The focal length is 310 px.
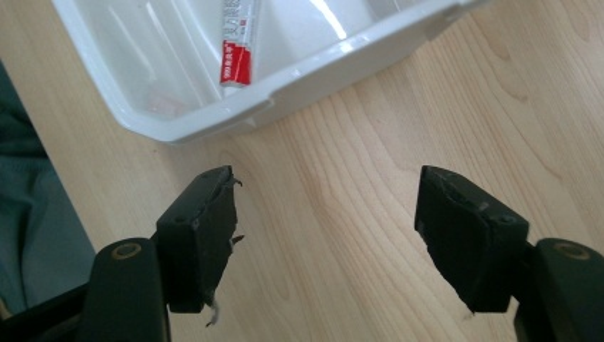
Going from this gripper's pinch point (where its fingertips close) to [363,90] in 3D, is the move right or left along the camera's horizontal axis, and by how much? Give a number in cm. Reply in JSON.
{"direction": "right", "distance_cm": 3.8}

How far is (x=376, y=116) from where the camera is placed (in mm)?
231

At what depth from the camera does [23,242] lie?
340 mm

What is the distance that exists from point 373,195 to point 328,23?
5.20 inches

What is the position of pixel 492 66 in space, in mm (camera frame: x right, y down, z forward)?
(140, -77, 226)

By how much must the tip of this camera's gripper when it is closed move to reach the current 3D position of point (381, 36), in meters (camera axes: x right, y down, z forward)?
(0.019, -0.053, -0.006)

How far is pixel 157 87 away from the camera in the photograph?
23.2cm

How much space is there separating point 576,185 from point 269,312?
0.822 ft

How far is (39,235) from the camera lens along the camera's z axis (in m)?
0.342

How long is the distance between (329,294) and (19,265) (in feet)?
1.120

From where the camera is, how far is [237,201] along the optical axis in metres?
0.237

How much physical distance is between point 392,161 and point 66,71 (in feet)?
0.844

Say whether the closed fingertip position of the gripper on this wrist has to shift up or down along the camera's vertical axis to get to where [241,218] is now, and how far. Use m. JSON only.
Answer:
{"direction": "down", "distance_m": 0.030}

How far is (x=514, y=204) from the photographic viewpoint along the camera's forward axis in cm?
23.1

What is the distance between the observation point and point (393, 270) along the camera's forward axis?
0.777 ft

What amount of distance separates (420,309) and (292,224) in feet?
0.391

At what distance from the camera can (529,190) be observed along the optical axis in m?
0.230

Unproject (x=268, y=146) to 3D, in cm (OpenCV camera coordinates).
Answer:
(-2.5, -1.9, 23.4)

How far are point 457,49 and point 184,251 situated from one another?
0.237 m

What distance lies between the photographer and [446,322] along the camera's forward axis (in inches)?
9.37

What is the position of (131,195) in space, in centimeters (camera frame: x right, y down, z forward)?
(-13.1, 2.0, 23.9)

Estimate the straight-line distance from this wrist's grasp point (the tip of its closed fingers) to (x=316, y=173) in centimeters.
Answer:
12.2
